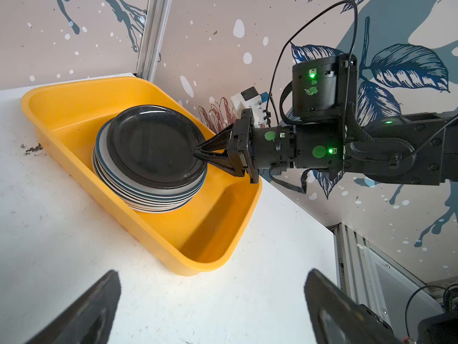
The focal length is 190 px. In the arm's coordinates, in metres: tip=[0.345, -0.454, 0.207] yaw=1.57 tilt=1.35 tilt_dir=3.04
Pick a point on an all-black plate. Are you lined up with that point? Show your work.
All-black plate: pixel (155, 146)
Spot straight below the gripper: below the image
Gap right in the image ≈ -0.048 m
Gap up in the image ≈ 0.230 m
Image right, in the arm's axes = (cos(yaw), sin(yaw)) = (cos(1.57), sin(1.57)) = (0.001, 1.000)
Image up, in the arm's axes = (-sin(yaw), cos(yaw)) = (-1.000, 0.001)
Move = gap right × image right + gap up × image up = -0.048 × (0.001, 1.000) + 0.230 × (-1.000, 0.001) = (-0.230, -0.048) m
Goal = tip + move = (0.345, -0.454) + (-0.230, -0.048) = (0.115, -0.502) m
Length of the move = √((-0.230)² + (-0.048)²) = 0.235 m
Lined up (within 0.02 m)? 0.235 ≥ 0.02, so no
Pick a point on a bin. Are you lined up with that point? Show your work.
Bin: pixel (205, 238)
Spot straight below the gripper: below the image
Gap right in the image ≈ 0.073 m
Gap up in the image ≈ 0.135 m
Image right, in the arm's axes = (cos(yaw), sin(yaw)) = (cos(1.57), sin(1.57)) = (0.001, 1.000)
Image up, in the arm's axes = (-sin(yaw), cos(yaw)) = (-1.000, 0.001)
Move = gap right × image right + gap up × image up = 0.073 × (0.001, 1.000) + 0.135 × (-1.000, 0.001) = (-0.135, 0.073) m
Goal = tip + move = (0.345, -0.454) + (-0.135, 0.073) = (0.210, -0.381) m
Length of the move = √((-0.135)² + 0.073²) = 0.153 m
Lined up (within 0.02 m)? 0.153 ≥ 0.02, so no
